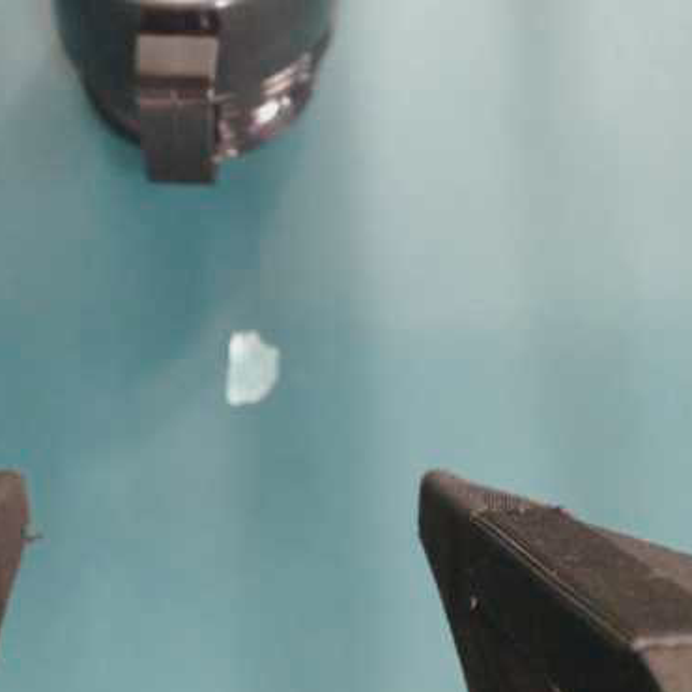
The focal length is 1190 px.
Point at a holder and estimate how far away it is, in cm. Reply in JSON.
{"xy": [225, 64], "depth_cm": 26.0}
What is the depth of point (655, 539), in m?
0.276
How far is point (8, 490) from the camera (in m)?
0.153
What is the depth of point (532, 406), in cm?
28.6
